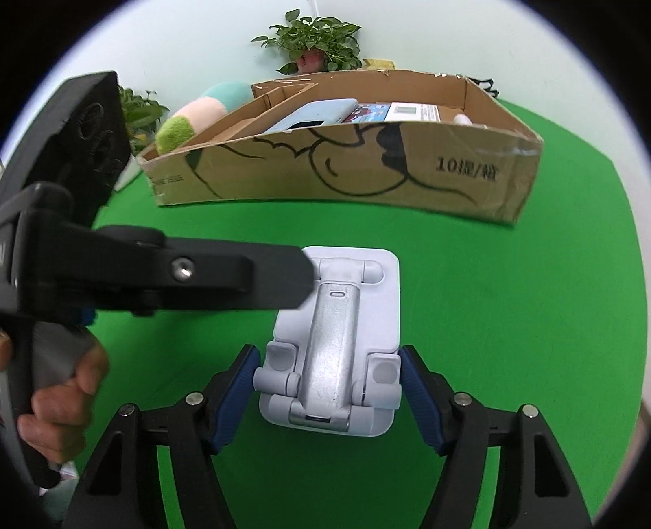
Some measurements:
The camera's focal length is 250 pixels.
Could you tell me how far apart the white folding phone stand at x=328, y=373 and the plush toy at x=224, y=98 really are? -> 35.8 centimeters.
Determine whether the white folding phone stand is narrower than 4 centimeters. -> No.
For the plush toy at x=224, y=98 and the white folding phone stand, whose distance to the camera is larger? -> The plush toy.
